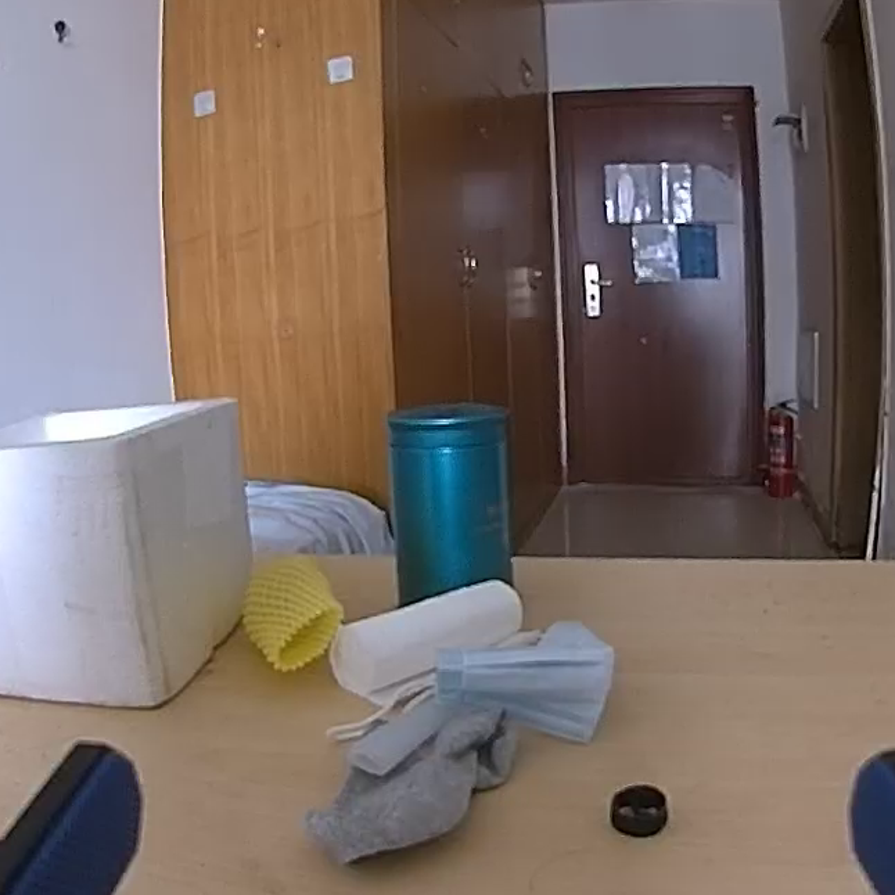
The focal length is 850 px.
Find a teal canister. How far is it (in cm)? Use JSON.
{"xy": [449, 502], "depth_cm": 56.6}
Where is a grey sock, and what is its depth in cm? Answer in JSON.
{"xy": [412, 793], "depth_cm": 33.7}
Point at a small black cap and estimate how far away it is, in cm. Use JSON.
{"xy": [640, 809], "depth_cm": 33.3}
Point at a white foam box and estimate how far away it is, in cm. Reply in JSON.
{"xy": [86, 550], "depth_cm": 43.7}
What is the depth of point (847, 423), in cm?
296.4
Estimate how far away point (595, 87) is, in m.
3.86
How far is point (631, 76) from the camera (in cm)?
381.0
